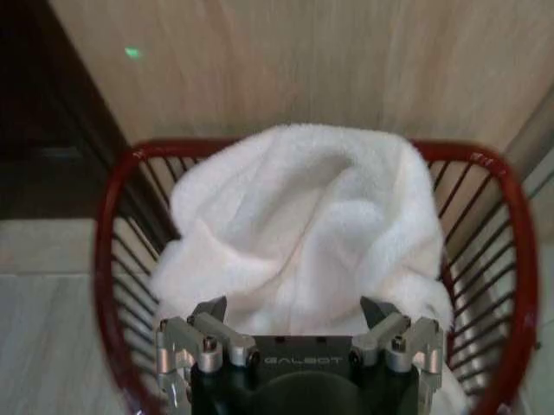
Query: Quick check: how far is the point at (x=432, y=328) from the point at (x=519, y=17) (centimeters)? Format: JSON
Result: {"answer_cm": 23.4}
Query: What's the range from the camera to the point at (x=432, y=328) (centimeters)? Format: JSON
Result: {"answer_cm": 14.5}
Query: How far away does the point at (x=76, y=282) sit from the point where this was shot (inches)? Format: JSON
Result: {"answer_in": 26.9}
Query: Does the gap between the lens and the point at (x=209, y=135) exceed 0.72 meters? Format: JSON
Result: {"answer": false}
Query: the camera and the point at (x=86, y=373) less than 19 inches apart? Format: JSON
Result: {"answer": false}
